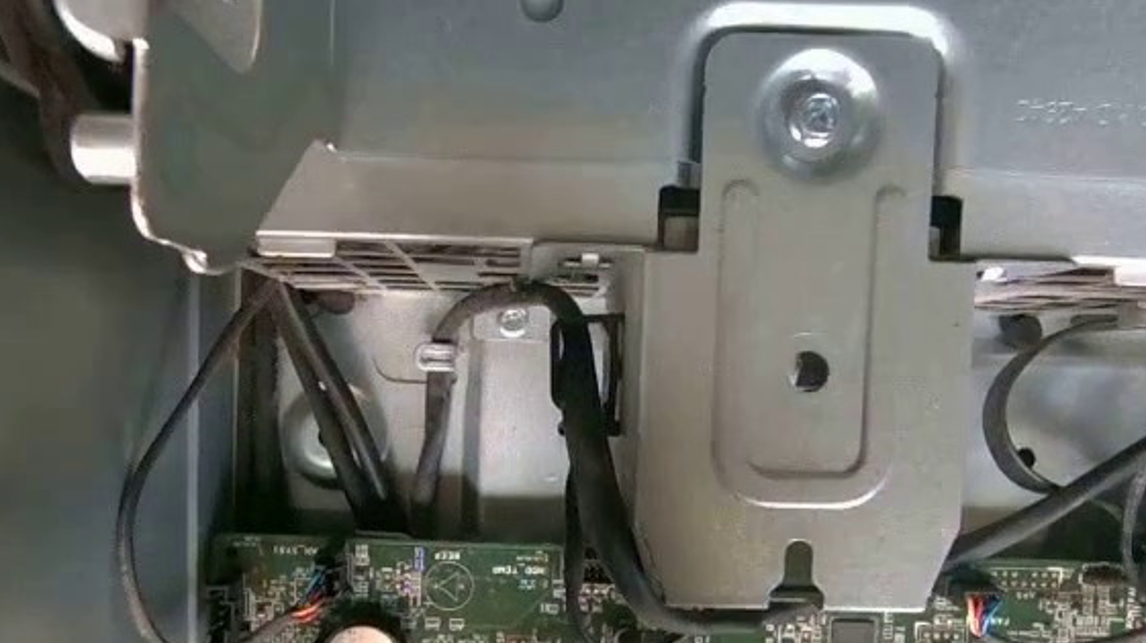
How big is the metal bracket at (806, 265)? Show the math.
Actual span ≈ 8.2 cm
Edges: (788, 592), (819, 36)
Span in pixels = √((819 - 788)² + (592 - 36)²) = 557 px
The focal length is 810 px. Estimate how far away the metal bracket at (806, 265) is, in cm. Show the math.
Depth = focal length × actual span / span in pixels = 810 × 8.2 / 557 = 11.9 cm
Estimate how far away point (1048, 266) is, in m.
0.12
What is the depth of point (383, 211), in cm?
12.1
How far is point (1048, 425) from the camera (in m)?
0.22
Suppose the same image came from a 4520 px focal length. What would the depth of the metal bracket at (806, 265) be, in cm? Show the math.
Depth = focal length × actual span / span in pixels = 4520 × 8.2 / 557 = 66.5 cm
